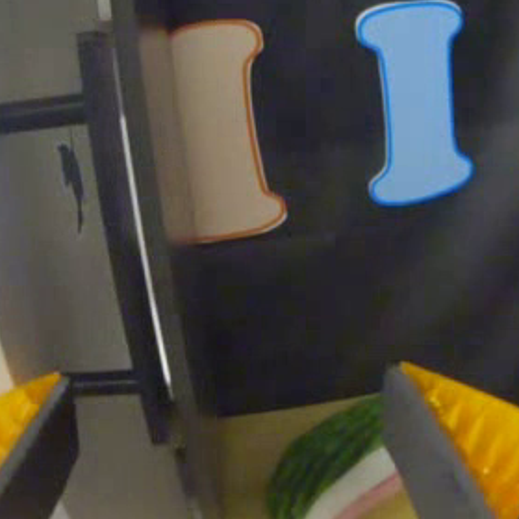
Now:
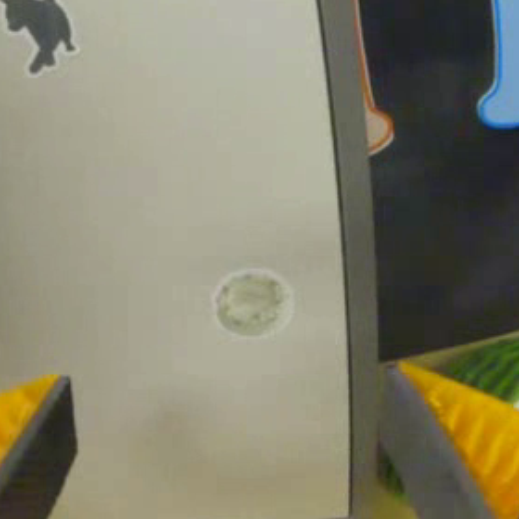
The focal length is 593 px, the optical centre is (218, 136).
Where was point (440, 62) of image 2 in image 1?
[335, 148]
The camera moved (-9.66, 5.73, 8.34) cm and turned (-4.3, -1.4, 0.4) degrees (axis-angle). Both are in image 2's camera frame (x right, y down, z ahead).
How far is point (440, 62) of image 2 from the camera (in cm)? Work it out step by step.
Match in image 1: (335, 148)
Lens distortion: too large to triangulate
Depth ≈ 64.6 cm
